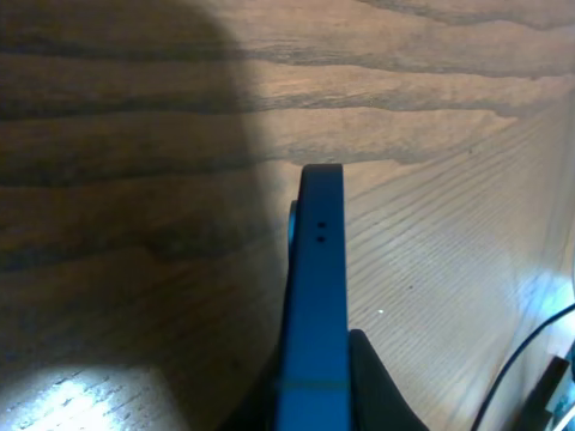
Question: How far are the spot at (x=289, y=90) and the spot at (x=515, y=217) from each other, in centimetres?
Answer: 21.7

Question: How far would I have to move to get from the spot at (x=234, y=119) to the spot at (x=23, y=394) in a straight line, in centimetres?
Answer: 7.1

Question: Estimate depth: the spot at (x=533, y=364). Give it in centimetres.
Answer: 43.3

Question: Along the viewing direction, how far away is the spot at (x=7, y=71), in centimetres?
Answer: 6.5

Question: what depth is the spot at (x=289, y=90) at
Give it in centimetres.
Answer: 10.2

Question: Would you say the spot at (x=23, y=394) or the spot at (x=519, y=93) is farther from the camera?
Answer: spot at (x=519, y=93)

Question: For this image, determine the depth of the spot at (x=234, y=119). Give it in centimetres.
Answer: 9.4

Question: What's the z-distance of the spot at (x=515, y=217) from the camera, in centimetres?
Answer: 25.1

